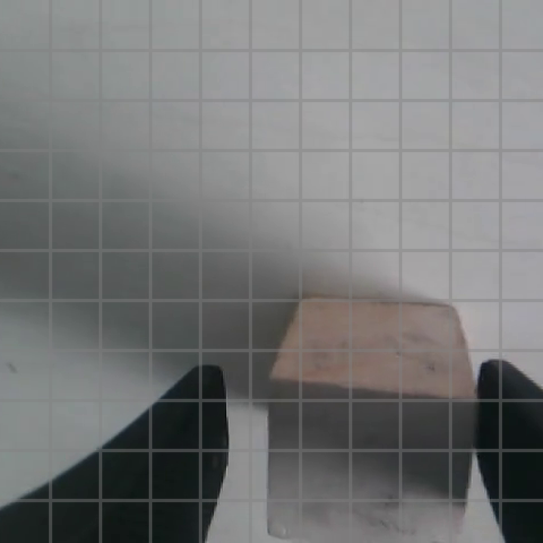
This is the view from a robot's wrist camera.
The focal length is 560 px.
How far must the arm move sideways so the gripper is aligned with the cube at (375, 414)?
right: 0.4 centimeters
